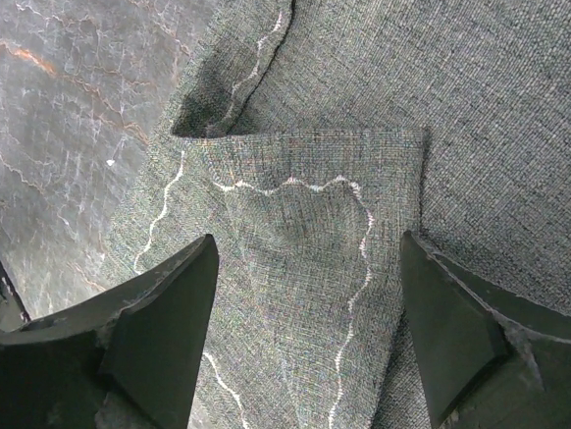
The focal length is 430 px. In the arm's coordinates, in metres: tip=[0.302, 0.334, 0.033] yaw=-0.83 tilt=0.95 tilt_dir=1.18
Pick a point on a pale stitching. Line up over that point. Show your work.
Pale stitching: at (292, 181)
Going straight down, the gripper lands at: (330, 238)
Offset right in the image ~ -0.010 m
Offset up in the image ~ 0.021 m
Image right, in the arm's axes = (cos(yaw), sin(yaw)) = (cos(-0.83), sin(-0.83)) = (0.675, -0.738)
Image up, in the arm's axes = (-sin(yaw), cos(yaw)) = (0.738, 0.675)
Move = offset right * image right + offset up * image up = -0.010 * (0.675, -0.738) + 0.021 * (0.738, 0.675) = (0.009, 0.022) m
Goal = tip + move = (0.302, 0.334) + (0.009, 0.022) = (0.311, 0.356) m
Length of the move = sqrt(0.009**2 + 0.022**2) = 0.024 m
Already lined up (within 0.02 m)? 0.024 >= 0.02, so no
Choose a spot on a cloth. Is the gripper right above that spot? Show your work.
Cloth: at (552, 60)
Going straight down, the gripper lands at: (330, 238)
Offset right in the image ~ 0.073 m
Offset up in the image ~ 0.059 m
Image right, in the arm's axes = (cos(yaw), sin(yaw)) = (cos(-0.83), sin(-0.83)) = (0.675, -0.738)
Image up, in the arm's axes = (-sin(yaw), cos(yaw)) = (0.738, 0.675)
Move = offset right * image right + offset up * image up = 0.073 * (0.675, -0.738) + 0.059 * (0.738, 0.675) = (0.093, -0.014) m
Goal = tip + move = (0.302, 0.334) + (0.093, -0.014) = (0.395, 0.320) m
Length of the move = sqrt(0.093**2 + (-0.014)**2) = 0.094 m
Lined up (within 0.02 m)? 0.094 >= 0.02, so no
